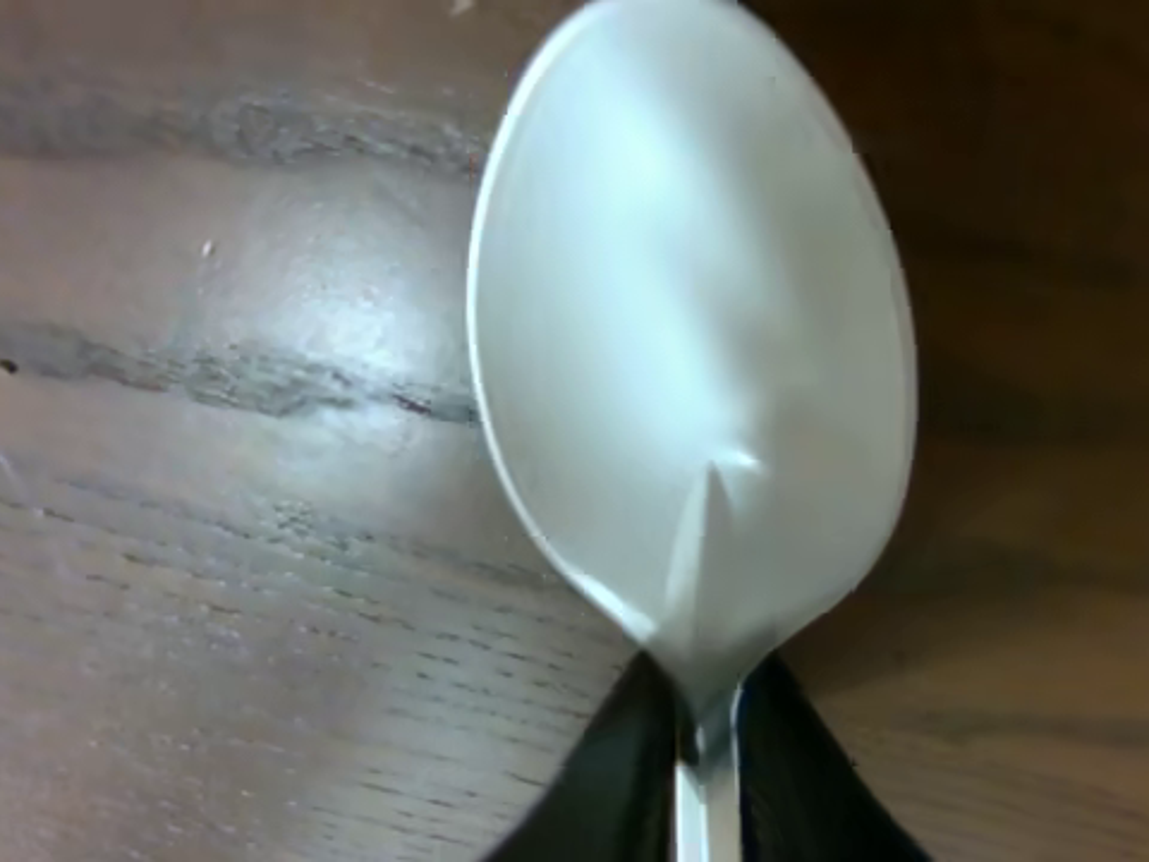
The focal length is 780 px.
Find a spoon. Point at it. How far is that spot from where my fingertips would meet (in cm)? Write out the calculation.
Where the fingertips would meet: at (690, 713), depth ≈ 9.5 cm
Spoon: at (688, 336), depth ≈ 7.1 cm
Ahead = object depth − fingertip depth = 7.1 − 9.5 = -2.4 cm
Right of the fingertips ≈ 0.0 cm
Down from the fingertips ≈ -4.3 cm
Straight-line distance = √(ahead² + right² + down²) = √((-2.4)² + 0.0² + (-4.3)²) = 4.9 cm
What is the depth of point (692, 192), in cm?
6.5
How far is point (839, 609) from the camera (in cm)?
8.8
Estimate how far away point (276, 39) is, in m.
0.064
